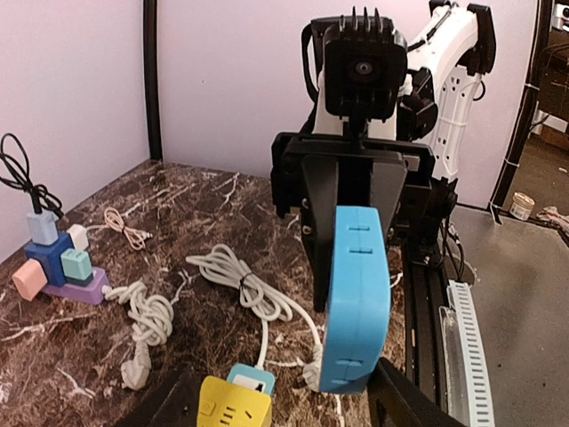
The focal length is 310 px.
Input: How far must the arm move sideways so the gripper is aligned with the purple power strip? Round it. Spell it out.
Output: twenty-seven centimetres to the left
Input: What lateral offset separates the pink block at <30, 279> from the gripper's fingertips? Round it. Spell it out.
Output: thirty-four centimetres to the left
Input: Along the approach direction, how far must the gripper still advance to reach the purple power strip? Round it. Spell it out.
Output: twenty-three centimetres
Input: Please estimate how far the pink block at <30, 279> lies ahead of the gripper tips along its pointing axis. Round it. Spell it out.
Output: nineteen centimetres
